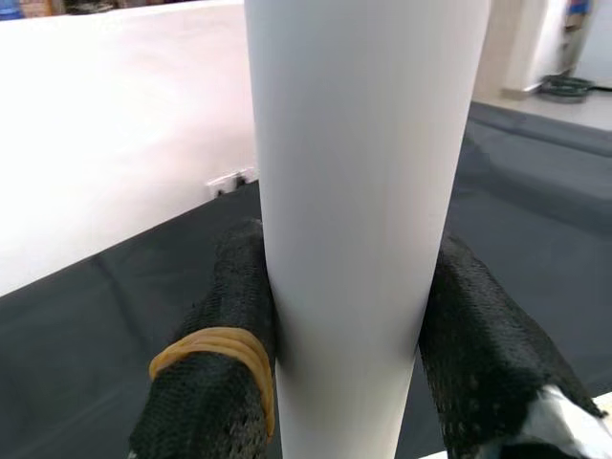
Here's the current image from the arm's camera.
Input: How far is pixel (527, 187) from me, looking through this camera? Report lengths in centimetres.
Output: 47.2 centimetres
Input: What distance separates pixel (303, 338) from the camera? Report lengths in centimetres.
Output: 7.4 centimetres
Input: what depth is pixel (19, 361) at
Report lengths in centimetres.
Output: 28.5 centimetres
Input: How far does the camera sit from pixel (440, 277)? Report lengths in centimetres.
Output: 7.4 centimetres
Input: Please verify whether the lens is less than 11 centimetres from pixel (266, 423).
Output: yep
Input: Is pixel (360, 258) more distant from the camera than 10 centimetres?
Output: nope
